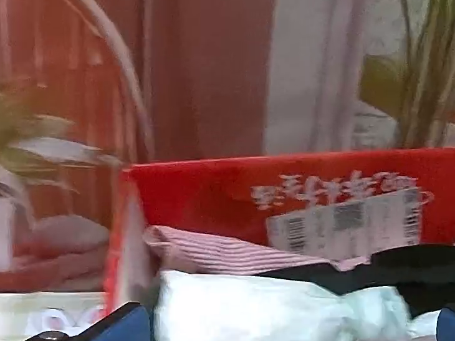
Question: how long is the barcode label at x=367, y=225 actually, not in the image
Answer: Probably 12.9 centimetres.

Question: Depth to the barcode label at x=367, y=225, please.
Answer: It's 37.2 centimetres away.

